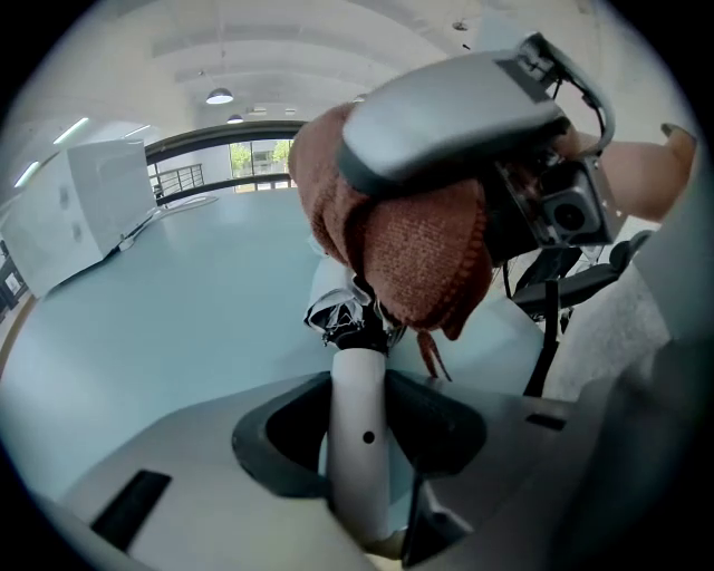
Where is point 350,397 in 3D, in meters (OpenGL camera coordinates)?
(-0.003, -0.046, -0.063)

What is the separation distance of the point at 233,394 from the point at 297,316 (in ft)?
0.275

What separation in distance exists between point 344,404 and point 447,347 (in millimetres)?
122

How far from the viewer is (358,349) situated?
0.078m

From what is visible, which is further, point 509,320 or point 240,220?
point 240,220

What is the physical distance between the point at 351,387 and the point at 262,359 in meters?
0.088

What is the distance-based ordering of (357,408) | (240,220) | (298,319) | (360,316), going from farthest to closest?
(240,220)
(298,319)
(360,316)
(357,408)

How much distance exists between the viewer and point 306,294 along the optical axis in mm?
174

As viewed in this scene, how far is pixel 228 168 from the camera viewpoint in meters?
4.126

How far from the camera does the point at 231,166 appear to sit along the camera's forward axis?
410.3cm

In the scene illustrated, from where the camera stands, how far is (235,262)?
0.657ft

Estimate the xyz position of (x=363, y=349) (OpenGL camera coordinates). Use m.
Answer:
(0.003, -0.030, -0.078)

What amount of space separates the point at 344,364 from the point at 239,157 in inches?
274.58

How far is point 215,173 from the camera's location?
159.15 inches

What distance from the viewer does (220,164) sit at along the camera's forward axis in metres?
3.912

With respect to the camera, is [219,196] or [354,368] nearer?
[354,368]

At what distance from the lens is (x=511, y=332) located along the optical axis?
0.162 m
